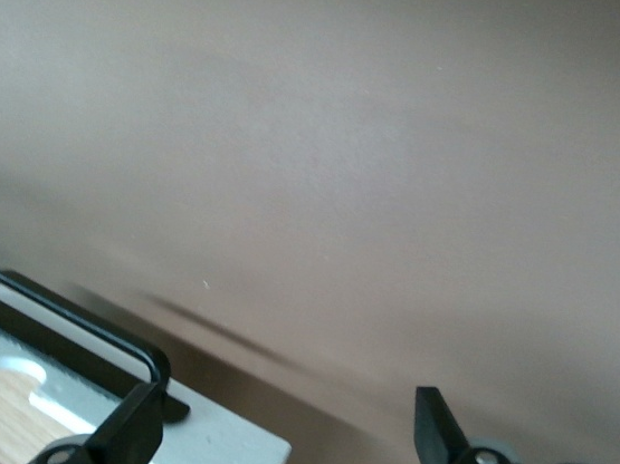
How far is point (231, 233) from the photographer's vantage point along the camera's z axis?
1.357 ft

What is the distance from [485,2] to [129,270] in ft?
1.351

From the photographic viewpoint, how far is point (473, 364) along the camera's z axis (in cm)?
34.8

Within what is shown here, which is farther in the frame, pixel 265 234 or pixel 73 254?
pixel 73 254

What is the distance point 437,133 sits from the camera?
356 millimetres

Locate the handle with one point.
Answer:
[74, 316]

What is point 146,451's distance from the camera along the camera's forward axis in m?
0.138

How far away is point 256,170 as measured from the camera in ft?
1.329

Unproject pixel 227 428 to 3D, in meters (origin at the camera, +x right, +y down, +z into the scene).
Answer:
(-0.053, 0.126, 0.275)

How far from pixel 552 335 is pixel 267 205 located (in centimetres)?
26.2

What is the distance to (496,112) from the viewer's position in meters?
0.342

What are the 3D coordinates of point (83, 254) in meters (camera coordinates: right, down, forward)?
(-0.244, 0.025, 0.469)

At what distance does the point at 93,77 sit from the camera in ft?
1.516

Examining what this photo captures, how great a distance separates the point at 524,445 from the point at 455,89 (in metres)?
0.293

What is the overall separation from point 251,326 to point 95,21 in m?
0.359

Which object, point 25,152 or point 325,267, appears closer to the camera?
point 325,267

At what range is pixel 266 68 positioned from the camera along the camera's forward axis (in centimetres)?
40.1
